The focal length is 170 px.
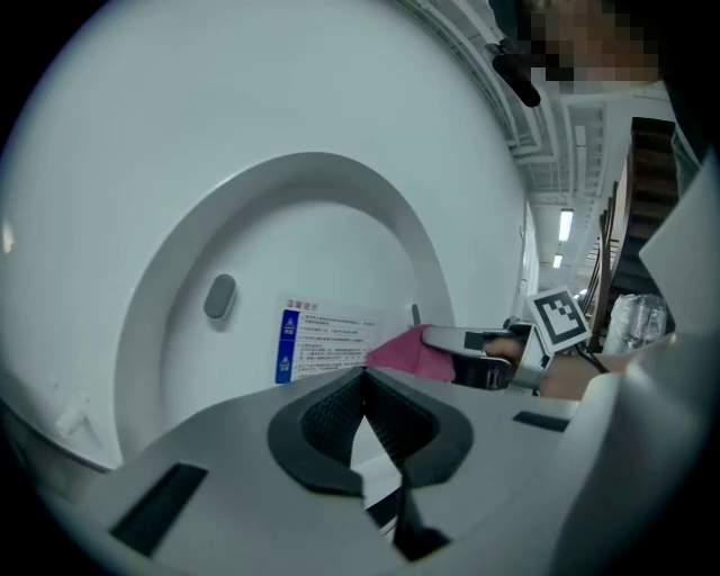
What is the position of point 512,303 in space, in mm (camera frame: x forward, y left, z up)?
(1384, -1561, -162)

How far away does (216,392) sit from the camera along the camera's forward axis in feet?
0.38

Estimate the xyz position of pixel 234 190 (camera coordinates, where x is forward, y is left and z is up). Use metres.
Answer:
(0.104, 0.098, 0.076)

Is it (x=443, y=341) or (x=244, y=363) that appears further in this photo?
(x=443, y=341)

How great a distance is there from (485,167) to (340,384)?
1232 mm

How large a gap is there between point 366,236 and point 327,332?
0.14m

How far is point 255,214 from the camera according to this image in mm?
142

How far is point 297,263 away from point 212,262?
0.08 metres

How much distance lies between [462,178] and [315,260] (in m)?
0.75

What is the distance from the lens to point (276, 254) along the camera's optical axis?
15.9 centimetres

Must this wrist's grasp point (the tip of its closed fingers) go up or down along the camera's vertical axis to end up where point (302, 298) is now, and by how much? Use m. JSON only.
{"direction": "up", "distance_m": 0.041}

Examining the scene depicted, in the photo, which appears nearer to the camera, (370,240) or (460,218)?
(370,240)

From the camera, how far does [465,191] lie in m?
0.58

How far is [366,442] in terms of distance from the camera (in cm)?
21.9

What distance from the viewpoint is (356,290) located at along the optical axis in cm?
21.8

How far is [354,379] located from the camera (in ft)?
0.30

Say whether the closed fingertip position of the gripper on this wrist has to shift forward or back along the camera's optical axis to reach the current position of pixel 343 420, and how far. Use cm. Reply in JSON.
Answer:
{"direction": "back", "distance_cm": 2.8}

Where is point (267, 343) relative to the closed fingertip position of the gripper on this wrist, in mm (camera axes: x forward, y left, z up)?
(40, 98, -2)

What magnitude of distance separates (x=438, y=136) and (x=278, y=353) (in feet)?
2.59

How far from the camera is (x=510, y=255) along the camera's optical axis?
111.8 cm

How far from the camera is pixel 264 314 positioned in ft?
0.49

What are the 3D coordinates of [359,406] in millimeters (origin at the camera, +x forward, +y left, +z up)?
(95, 0, -76)

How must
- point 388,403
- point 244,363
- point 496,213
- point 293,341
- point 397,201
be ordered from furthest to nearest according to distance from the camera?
1. point 496,213
2. point 397,201
3. point 293,341
4. point 244,363
5. point 388,403

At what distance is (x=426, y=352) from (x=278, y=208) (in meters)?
0.24

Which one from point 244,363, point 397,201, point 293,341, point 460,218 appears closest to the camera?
point 244,363

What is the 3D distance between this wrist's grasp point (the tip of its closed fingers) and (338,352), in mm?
99

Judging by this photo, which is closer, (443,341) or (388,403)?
(388,403)
